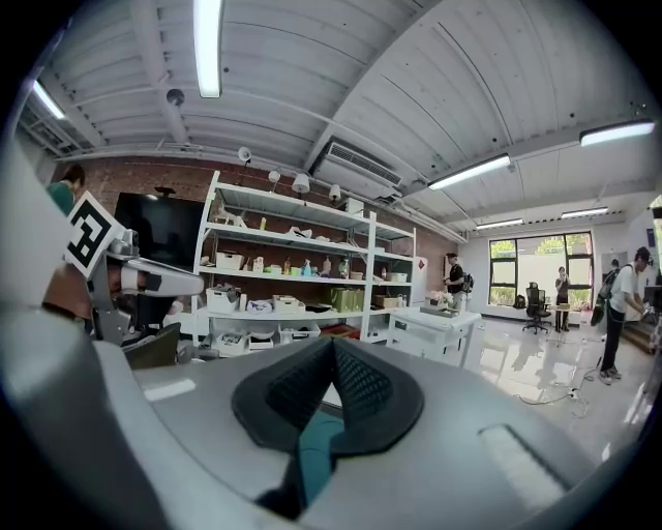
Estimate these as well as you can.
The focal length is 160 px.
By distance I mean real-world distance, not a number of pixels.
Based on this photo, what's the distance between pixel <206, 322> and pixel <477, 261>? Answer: 6.60m
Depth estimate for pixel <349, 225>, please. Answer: 2.34m
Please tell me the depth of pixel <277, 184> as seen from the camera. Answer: 2.10m
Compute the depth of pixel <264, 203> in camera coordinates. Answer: 1.67m
